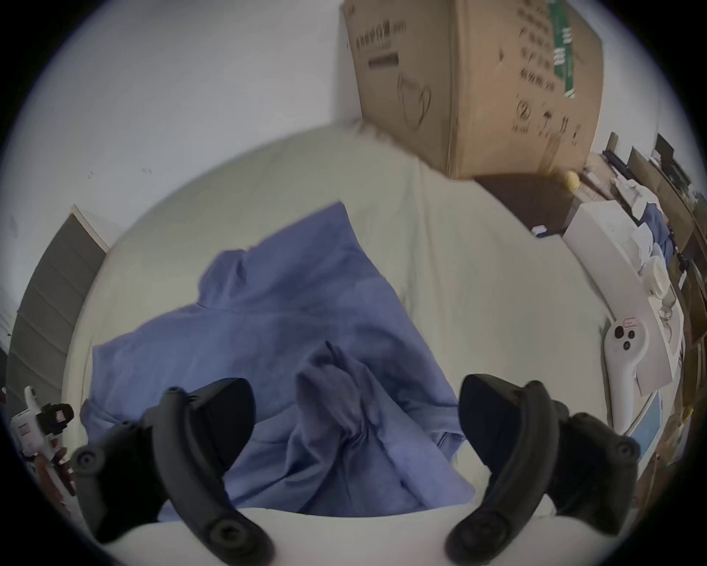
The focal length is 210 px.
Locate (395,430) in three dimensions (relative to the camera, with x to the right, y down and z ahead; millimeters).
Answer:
(31, 106, 126)

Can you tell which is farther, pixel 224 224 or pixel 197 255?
pixel 224 224

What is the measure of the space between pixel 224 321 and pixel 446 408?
0.233 meters

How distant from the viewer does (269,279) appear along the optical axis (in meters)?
0.214

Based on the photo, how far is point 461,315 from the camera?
17.1 centimetres

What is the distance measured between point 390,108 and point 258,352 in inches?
23.16

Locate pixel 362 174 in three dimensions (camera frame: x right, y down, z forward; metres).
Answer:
(0.016, -0.192, 0.338)

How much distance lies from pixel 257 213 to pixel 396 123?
397mm

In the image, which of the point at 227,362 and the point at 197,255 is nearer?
the point at 227,362

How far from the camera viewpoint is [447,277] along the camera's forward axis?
0.643ft

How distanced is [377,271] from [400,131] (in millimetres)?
414

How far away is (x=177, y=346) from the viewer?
0.186 metres

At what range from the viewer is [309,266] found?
0.208 metres

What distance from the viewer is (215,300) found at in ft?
0.686

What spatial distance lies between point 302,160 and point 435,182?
0.305 metres

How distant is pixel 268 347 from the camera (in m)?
0.197

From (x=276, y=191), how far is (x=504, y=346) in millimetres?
409

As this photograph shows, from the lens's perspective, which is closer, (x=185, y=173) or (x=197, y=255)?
(x=197, y=255)

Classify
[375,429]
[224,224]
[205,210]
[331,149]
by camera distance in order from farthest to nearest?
[331,149] → [205,210] → [224,224] → [375,429]

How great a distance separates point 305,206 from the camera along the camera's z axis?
302 mm

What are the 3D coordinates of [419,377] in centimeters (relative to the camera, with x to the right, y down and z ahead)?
(5.4, 7.7, 15.6)

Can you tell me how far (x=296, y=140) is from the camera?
0.559 m

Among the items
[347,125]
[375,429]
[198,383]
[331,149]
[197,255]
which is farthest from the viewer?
[347,125]
